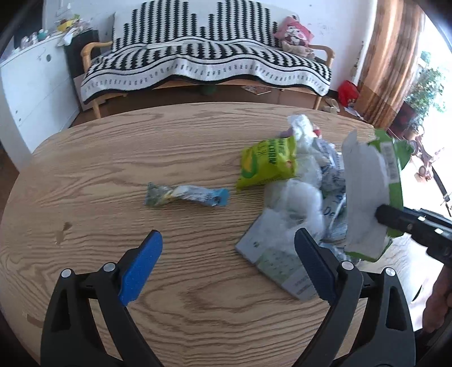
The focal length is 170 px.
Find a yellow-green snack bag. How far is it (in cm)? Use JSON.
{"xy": [268, 162], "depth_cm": 19.9}
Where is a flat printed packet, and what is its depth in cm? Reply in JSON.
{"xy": [282, 265], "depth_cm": 15.3}
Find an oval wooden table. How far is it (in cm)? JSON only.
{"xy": [113, 158], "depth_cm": 24.5}
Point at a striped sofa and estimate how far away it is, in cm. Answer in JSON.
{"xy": [197, 62], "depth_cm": 75.2}
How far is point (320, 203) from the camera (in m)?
0.152
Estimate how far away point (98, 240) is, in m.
0.163
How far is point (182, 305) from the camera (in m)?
0.137
